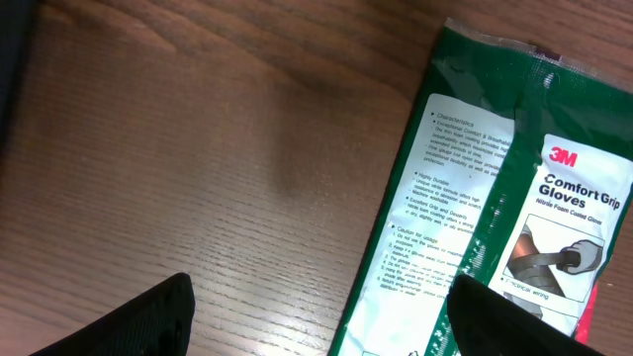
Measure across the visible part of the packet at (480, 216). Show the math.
True size ≈ 13.1 cm
Edges: (387, 185), (606, 260)
Size in pixels = √((606 − 387)² + (260 − 185)²) = 231 px
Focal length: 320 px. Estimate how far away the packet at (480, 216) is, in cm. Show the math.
Distance = focal length × true size ÷ size in pixels = 320 × 13.1 ÷ 231 = 18.1 cm
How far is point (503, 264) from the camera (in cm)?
18.3
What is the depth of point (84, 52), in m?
0.186
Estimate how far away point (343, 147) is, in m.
0.194
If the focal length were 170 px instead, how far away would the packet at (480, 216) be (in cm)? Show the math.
Distance = focal length × true size ÷ size in pixels = 170 × 13.1 ÷ 231 = 9.6 cm
